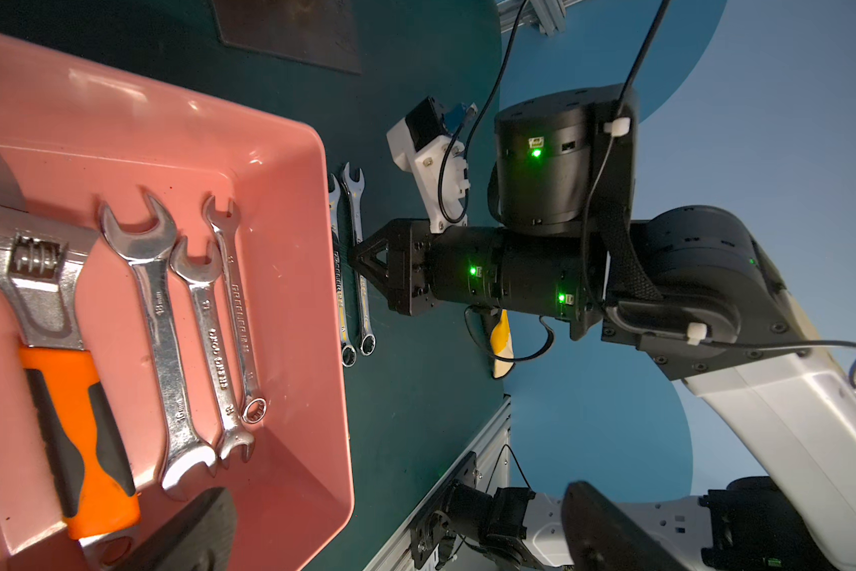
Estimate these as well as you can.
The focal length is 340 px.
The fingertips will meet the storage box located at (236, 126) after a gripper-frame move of 3.2 inches to the left, 3.0 inches up and 4.7 inches forward.
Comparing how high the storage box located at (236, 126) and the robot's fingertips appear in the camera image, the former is higher.
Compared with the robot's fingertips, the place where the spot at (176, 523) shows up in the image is lower.
